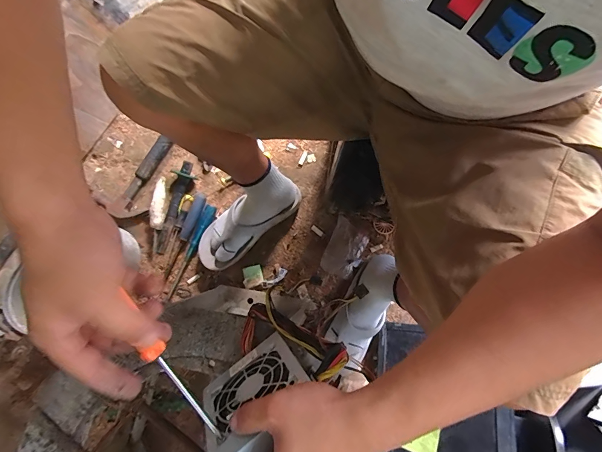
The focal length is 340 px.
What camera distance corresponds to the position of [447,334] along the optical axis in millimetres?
255

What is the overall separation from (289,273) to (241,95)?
47.9cm

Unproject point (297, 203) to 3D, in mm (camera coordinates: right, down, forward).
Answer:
(-8, -53, 796)

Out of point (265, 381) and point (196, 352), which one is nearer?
point (265, 381)

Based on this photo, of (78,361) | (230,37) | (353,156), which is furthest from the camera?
(353,156)

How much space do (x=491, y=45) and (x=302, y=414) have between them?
0.287m

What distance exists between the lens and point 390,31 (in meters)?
0.267

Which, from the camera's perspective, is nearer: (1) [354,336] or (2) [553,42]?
(2) [553,42]

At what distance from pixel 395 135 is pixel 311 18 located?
0.536ft

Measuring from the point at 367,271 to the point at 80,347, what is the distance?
0.556 m

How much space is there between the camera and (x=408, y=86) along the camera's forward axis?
13.47 inches

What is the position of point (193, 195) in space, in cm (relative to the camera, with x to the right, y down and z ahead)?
(-26.4, -7.5, 83.6)

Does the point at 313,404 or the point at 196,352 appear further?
the point at 196,352

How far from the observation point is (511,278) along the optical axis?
10.08 inches

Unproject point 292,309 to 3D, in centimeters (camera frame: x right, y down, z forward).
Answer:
(-1.9, 18.8, 77.1)

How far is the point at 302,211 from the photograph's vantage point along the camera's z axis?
821 millimetres

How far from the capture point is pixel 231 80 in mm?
379

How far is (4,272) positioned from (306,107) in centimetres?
85.2

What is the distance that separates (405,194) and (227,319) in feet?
0.884

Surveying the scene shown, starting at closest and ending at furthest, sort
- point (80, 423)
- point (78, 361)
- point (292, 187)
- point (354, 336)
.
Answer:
1. point (78, 361)
2. point (80, 423)
3. point (354, 336)
4. point (292, 187)

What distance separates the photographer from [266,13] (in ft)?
1.218

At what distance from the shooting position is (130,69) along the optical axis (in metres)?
0.355

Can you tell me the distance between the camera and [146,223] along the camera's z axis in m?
0.815
